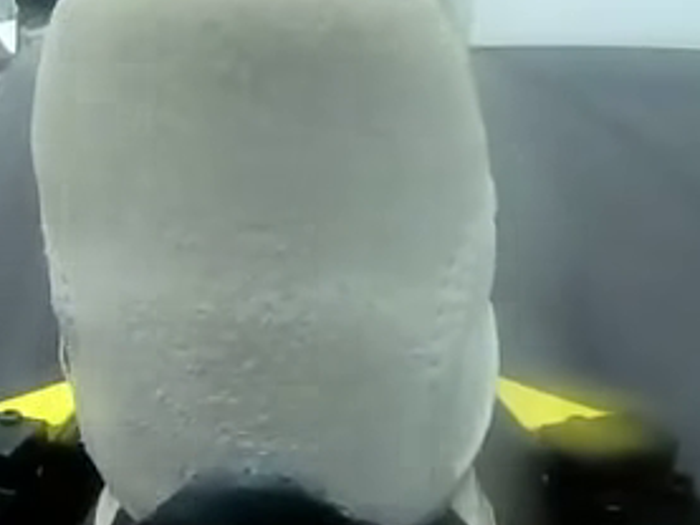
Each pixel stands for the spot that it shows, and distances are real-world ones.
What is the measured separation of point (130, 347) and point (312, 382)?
25 millimetres

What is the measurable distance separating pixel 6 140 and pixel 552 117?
1.037ft

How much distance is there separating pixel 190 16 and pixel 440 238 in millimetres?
42

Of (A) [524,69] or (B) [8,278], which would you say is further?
(A) [524,69]

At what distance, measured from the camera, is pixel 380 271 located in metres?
0.068

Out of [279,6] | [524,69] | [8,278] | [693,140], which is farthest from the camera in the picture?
[524,69]

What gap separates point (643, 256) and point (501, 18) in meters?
0.225

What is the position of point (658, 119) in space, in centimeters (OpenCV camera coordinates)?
(18.6, -7.7, 27.2)

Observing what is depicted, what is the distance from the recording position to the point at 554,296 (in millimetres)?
175

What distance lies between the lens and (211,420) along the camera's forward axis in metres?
0.069

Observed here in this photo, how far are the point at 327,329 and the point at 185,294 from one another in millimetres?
18

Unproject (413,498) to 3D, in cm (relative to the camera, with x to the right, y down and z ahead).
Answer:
(1.0, 3.7, 7.7)

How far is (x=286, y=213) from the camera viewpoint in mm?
64

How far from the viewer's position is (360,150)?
0.063 m

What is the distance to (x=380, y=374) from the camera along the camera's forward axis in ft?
0.230

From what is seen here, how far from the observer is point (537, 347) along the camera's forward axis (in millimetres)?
160

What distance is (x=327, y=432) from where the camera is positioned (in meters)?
0.071

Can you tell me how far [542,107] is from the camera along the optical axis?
0.280m

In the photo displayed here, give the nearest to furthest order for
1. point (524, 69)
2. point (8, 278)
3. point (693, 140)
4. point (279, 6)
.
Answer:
1. point (279, 6)
2. point (8, 278)
3. point (693, 140)
4. point (524, 69)

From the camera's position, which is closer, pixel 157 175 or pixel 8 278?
pixel 157 175

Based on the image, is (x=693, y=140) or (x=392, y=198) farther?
(x=693, y=140)

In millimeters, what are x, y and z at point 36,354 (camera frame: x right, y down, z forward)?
(-103, 34, 154)
